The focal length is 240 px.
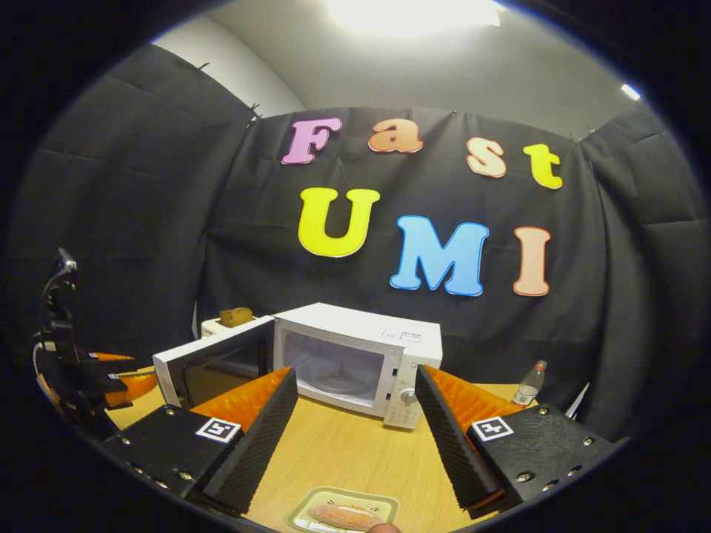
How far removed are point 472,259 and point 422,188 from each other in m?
0.36

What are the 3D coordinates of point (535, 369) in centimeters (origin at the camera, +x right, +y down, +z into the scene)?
(44.4, 28.5, 40.4)

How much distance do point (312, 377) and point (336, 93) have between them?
9.051 ft

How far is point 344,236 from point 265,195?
1.486 feet

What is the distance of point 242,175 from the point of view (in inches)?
40.61

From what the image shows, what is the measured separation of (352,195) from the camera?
0.91 metres

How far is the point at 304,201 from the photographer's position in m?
0.95

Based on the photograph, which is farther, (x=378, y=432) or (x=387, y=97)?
(x=387, y=97)

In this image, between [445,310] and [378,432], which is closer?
[378,432]

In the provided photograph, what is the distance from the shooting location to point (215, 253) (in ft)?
3.21

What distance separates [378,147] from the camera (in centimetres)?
91.0

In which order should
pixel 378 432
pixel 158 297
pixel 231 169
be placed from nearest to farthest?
pixel 378 432
pixel 158 297
pixel 231 169

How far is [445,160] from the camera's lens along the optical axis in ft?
2.75

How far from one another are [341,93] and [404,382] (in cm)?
277.1

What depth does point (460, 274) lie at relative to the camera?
799mm

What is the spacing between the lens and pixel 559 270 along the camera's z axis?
0.67 metres

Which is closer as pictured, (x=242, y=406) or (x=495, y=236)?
(x=242, y=406)

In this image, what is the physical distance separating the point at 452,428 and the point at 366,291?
2.652 ft

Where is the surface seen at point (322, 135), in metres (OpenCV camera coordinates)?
(-0.159, -0.721, 0.974)

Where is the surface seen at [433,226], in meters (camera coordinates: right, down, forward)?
(0.290, -0.168, 0.834)

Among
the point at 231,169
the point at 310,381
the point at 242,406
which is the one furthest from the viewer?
the point at 231,169

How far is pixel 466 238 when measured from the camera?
31.48 inches

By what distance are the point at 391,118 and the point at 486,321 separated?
1.08m
